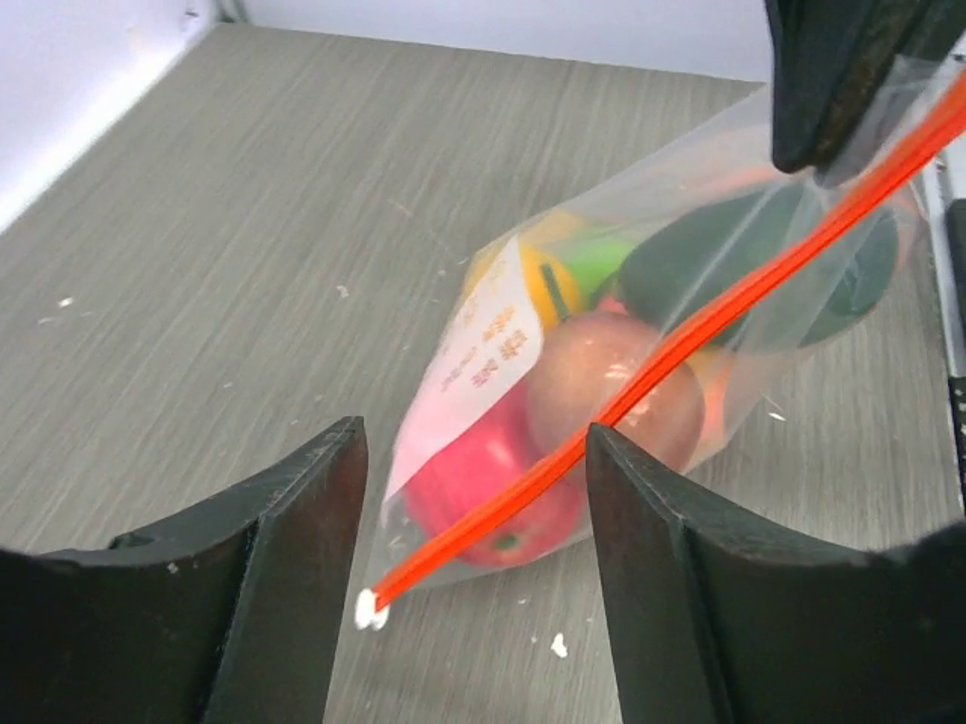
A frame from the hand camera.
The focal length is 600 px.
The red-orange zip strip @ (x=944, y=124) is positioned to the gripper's right.
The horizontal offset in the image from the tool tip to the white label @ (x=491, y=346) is 5 millimetres to the right.
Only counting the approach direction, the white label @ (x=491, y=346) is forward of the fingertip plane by 56 millimetres.
